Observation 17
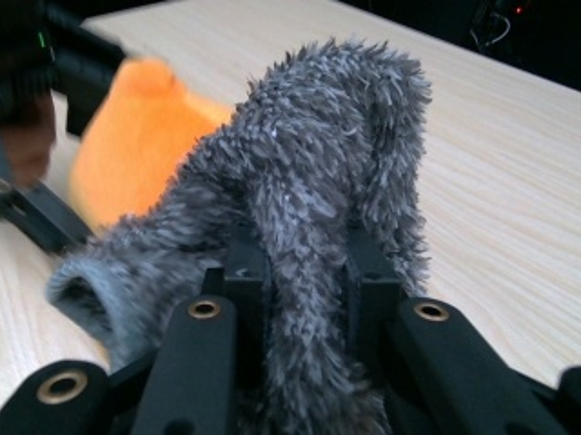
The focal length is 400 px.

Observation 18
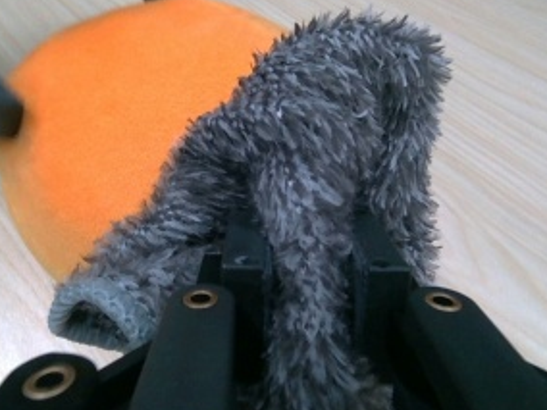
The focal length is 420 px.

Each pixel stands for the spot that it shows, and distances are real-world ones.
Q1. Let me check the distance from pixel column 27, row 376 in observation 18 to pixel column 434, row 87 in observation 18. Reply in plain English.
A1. About 0.089 meters apart.

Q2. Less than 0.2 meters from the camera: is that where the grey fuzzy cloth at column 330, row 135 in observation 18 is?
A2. Yes

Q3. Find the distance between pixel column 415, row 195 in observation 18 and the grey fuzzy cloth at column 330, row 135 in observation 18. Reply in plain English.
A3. Roughly 0.027 meters.

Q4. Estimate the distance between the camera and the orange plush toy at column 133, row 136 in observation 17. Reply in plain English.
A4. Roughly 0.130 meters from the viewpoint.

